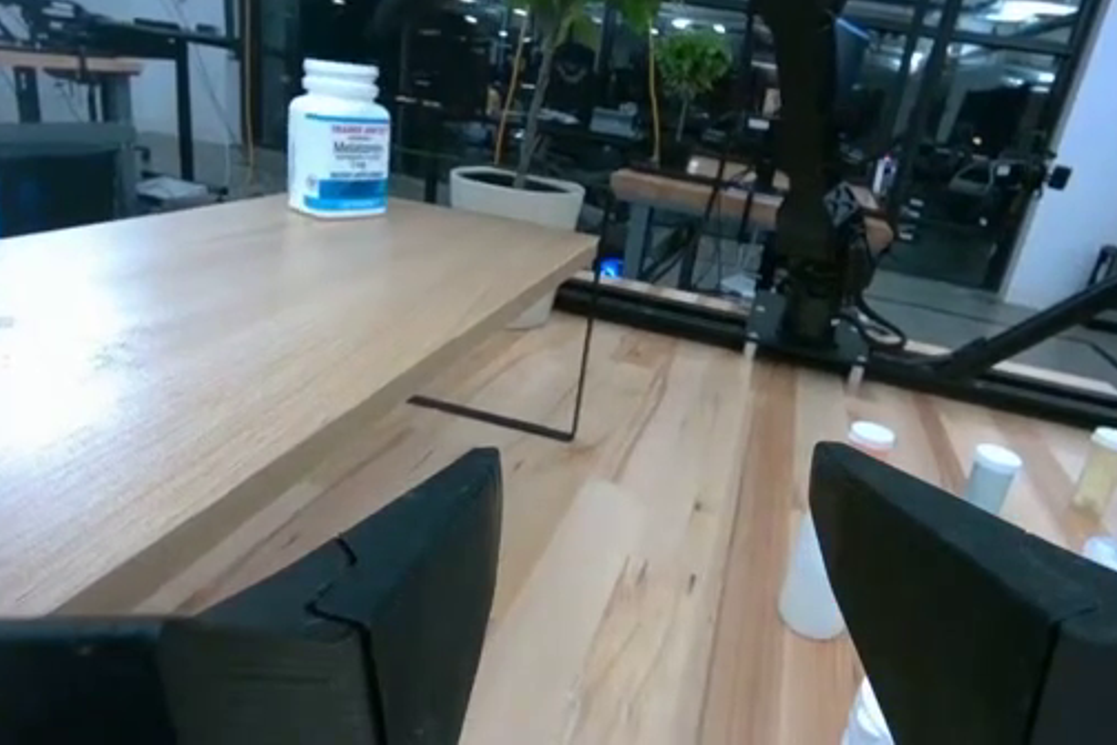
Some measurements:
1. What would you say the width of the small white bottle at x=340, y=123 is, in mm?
54 mm
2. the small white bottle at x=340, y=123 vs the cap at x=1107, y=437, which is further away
the cap
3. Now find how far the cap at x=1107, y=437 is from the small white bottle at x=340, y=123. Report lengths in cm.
56.4 cm
